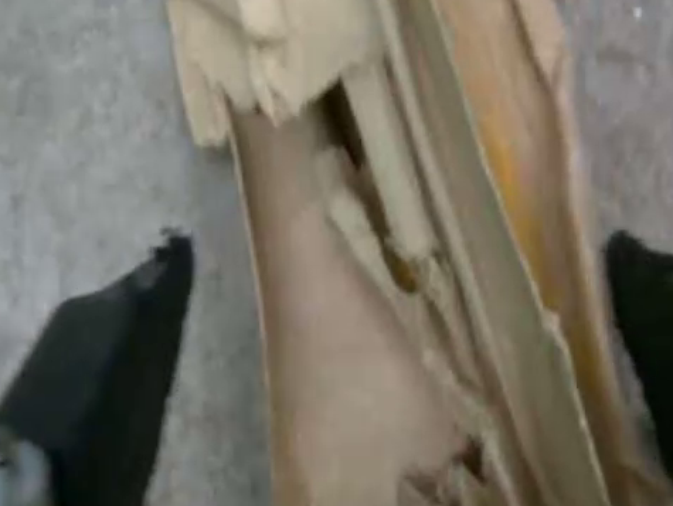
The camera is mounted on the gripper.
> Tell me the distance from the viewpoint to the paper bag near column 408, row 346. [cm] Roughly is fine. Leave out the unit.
14
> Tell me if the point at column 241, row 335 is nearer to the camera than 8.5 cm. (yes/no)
no
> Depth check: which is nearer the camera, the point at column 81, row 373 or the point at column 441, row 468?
point at column 81, row 373
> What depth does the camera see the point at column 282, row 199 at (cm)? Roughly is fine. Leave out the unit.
15
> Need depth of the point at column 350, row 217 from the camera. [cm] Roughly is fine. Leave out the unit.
14
